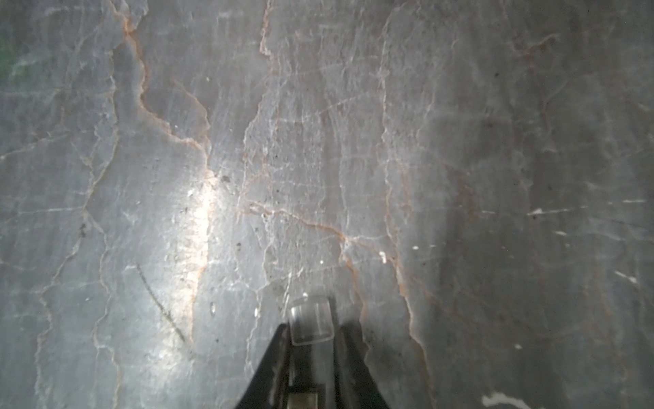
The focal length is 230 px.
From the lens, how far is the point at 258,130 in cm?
10.3

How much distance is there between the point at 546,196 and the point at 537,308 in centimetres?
4.5

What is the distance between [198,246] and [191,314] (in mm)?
27

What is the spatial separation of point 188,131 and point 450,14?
129 millimetres

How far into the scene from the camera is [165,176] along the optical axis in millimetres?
102

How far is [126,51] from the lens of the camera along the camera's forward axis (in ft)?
0.350

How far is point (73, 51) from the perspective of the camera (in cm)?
10.7

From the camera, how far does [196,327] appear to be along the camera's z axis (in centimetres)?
9.8

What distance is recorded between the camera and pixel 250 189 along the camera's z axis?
0.101 m

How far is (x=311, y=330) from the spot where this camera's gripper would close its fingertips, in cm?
0.3

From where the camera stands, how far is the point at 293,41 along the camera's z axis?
0.105 metres

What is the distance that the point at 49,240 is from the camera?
4.01 inches

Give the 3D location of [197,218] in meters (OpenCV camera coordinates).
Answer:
(-0.052, 0.006, 0.101)

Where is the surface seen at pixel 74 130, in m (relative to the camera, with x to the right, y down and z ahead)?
(-0.110, -0.032, 0.105)

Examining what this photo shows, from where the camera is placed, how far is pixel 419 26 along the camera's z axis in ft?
0.342

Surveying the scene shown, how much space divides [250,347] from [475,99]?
0.461ft

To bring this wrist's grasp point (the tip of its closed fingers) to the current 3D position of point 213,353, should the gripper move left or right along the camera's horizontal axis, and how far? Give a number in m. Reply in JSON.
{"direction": "left", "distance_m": 0.044}

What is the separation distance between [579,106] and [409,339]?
120 mm

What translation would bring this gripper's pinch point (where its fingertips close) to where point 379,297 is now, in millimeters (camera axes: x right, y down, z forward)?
(27, -14, 2)

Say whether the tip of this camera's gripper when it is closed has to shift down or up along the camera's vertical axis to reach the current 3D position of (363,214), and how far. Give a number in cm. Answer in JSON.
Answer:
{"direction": "up", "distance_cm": 4.7}

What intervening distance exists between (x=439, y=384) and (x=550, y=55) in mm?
142

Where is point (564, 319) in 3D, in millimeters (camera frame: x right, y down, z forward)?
(104, 44, 95)
